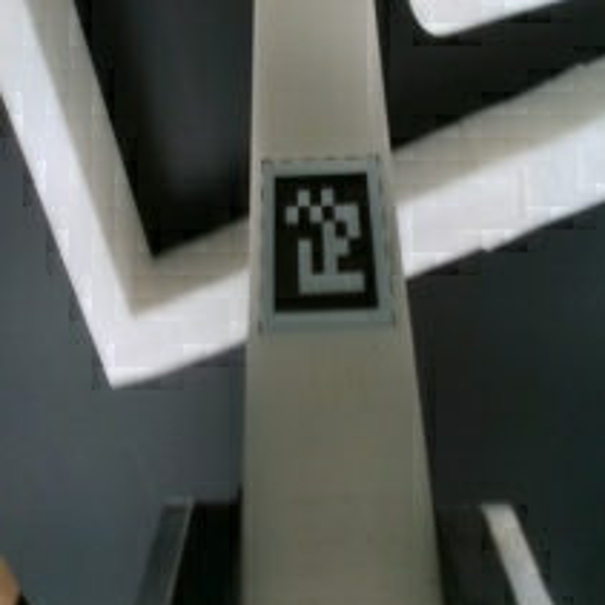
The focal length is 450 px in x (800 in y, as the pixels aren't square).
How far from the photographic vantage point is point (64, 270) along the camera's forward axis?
0.765 feet

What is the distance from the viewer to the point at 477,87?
198 millimetres

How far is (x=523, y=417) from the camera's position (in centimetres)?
26.2

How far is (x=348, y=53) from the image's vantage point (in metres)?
0.105

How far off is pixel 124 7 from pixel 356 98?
133 mm

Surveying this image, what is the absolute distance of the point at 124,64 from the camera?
199 millimetres

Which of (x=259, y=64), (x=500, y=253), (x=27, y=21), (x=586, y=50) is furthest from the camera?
(x=500, y=253)

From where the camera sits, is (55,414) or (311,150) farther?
(55,414)

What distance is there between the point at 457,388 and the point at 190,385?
0.151m

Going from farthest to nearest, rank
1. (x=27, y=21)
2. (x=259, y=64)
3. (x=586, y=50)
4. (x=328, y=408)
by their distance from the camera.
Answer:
1. (x=586, y=50)
2. (x=27, y=21)
3. (x=259, y=64)
4. (x=328, y=408)

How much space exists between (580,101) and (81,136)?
204mm

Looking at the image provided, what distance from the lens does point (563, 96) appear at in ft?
0.606

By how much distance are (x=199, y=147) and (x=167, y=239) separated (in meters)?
0.033

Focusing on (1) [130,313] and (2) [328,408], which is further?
(1) [130,313]

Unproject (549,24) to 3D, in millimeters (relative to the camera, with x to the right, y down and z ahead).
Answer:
(103, -65, 189)

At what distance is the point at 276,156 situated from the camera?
0.314ft

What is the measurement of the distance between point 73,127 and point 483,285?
7.73 inches

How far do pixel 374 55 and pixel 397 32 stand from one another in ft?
0.312

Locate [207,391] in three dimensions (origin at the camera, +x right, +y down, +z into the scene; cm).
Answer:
(-5.4, 2.9, 26.1)

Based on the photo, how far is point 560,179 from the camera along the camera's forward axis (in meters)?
0.178

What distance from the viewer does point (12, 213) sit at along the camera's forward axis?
0.223 metres

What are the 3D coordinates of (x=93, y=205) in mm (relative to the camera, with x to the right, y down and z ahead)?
(-90, -24, 196)

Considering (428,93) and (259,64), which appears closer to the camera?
(259,64)
